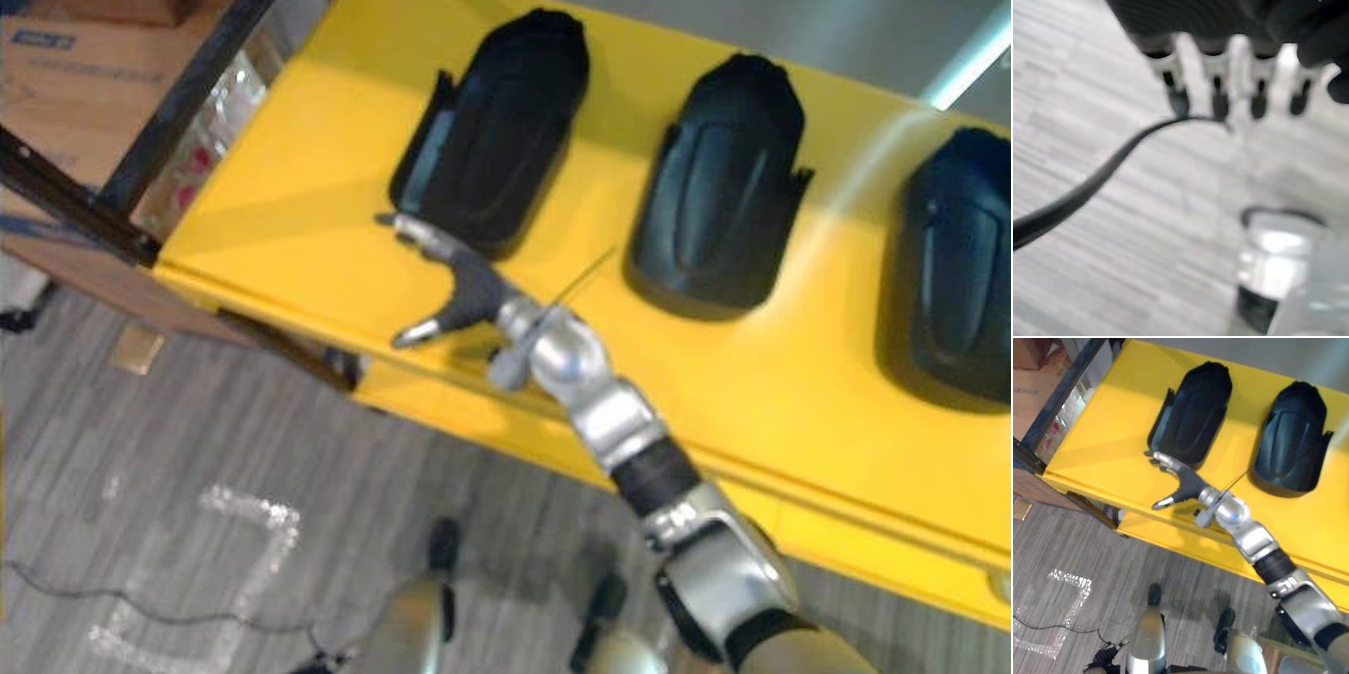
1. Say how far the floor at pixel (1053, 108) is from the spot at (1087, 149). Answer in a sentence.
A straight line from the floor at pixel (1053, 108) to the spot at (1087, 149) would be 13.2cm long.
2. Please identify which of the floor at pixel (1053, 108) and the spot at (1305, 66) is nearest the camera. Answer in a sentence.
Between the floor at pixel (1053, 108) and the spot at (1305, 66), the one more in the foreground is the spot at (1305, 66).
3. Say the depth of the spot at (1106, 120). Answer in a sentence.
From the viewpoint of this photo, the spot at (1106, 120) is 62.8cm away.
